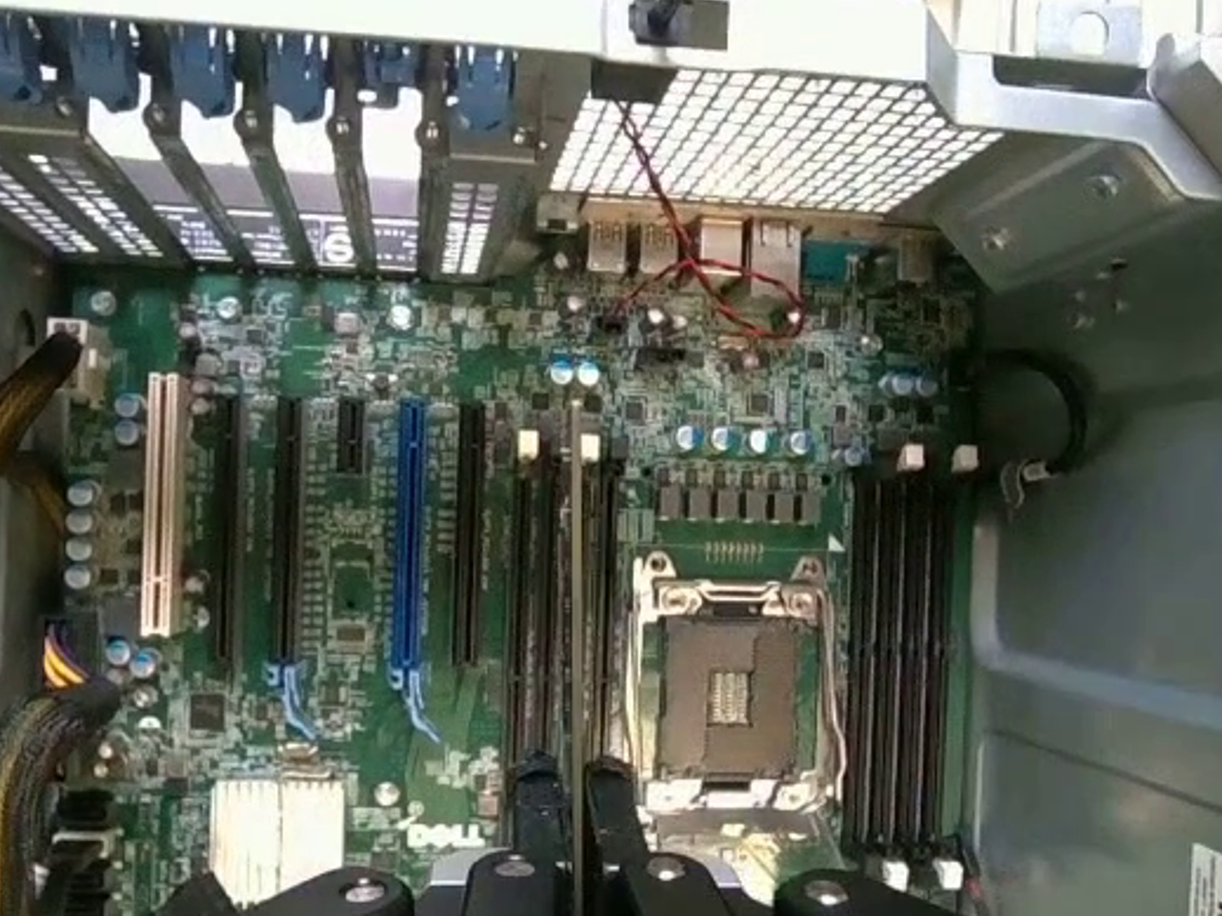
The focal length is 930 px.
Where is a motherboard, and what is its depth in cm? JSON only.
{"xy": [406, 535], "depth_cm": 31.2}
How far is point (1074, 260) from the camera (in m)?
0.252
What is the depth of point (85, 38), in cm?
18.9
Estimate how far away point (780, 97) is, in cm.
22.0
